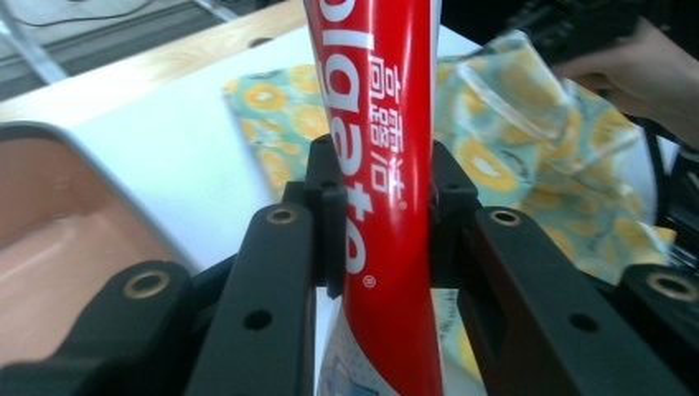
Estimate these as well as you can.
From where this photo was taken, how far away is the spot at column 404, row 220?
approximately 8.5 centimetres
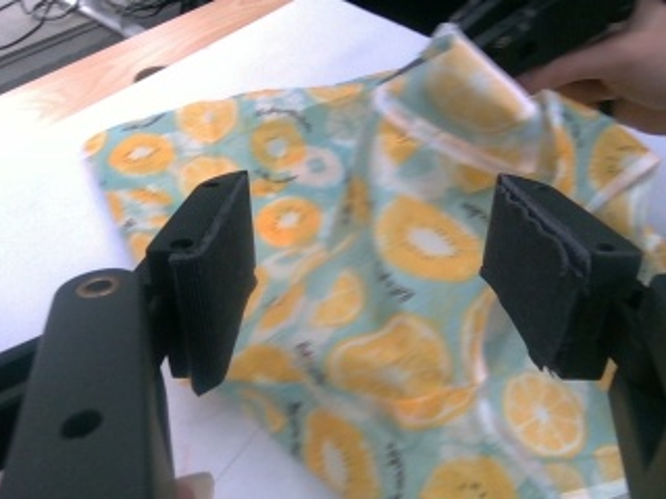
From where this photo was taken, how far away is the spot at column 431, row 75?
approximately 19.0 centimetres
